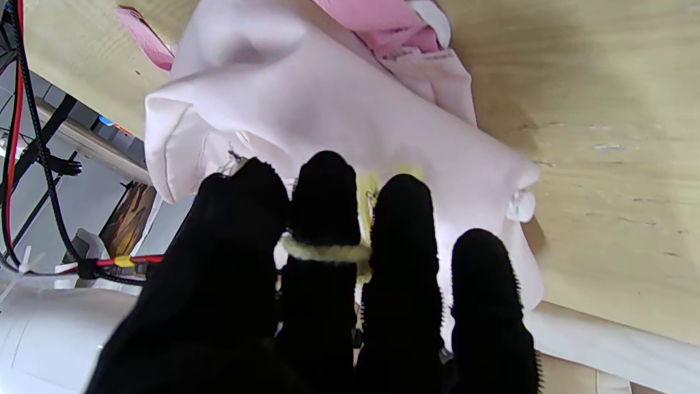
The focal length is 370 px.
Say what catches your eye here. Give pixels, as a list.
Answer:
- pale yellow cord (323, 253)

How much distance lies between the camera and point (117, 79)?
0.48 m

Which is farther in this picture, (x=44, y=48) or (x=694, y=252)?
(x=44, y=48)

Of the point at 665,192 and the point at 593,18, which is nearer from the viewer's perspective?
the point at 593,18

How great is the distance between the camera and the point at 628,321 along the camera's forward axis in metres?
0.47

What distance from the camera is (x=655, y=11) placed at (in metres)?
0.15

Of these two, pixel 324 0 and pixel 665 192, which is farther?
pixel 665 192

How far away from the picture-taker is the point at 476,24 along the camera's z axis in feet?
0.61

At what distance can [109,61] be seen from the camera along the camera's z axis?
0.43 m

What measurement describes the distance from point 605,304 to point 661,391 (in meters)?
0.10

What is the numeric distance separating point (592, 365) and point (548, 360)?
0.05 m

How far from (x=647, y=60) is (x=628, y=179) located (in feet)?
0.33

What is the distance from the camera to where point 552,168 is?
268mm

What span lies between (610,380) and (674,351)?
0.239 ft

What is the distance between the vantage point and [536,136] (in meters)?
0.24

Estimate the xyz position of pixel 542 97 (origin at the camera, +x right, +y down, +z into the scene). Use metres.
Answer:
(0.102, -0.053, 0.212)

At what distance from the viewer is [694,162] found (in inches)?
8.17

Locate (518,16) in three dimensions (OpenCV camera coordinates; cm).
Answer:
(7.3, -8.0, 17.3)
